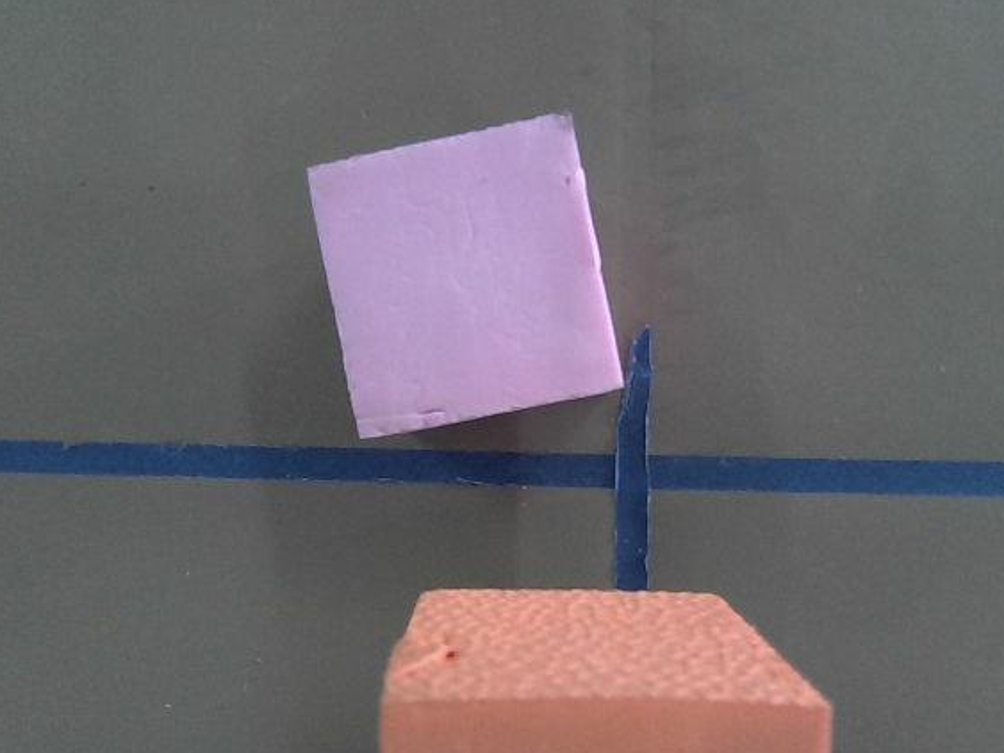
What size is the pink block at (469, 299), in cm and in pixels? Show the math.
Real span ≈ 5.5 cm
Endpoints: (438, 140), (492, 413)
Span in the image = √((492 - 438)² + (413 - 140)²) = 278 px
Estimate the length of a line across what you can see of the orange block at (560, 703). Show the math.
Real span ≈ 4.9 cm
Endpoints: (382, 703), (828, 703)
Span in the image = 828 - 382 = 446 px
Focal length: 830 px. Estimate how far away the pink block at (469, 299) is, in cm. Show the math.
Distance from the camera = focal length × real span / span in the image = 830 × 5.5 / 278 = 16.4 cm
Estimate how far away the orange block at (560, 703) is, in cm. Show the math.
Distance from the camera = focal length × real span / span in the image = 830 × 4.9 / 446 = 9.1 cm
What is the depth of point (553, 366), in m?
0.161
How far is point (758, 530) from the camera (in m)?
0.209
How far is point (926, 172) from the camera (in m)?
0.210
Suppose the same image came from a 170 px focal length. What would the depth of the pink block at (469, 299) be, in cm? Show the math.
Distance from the camera = focal length × real span / span in the image = 170 × 5.5 / 278 = 3.4 cm
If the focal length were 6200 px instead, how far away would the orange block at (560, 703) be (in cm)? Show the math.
Distance from the camera = focal length × real span / span in the image = 6200 × 4.9 / 446 = 68.1 cm
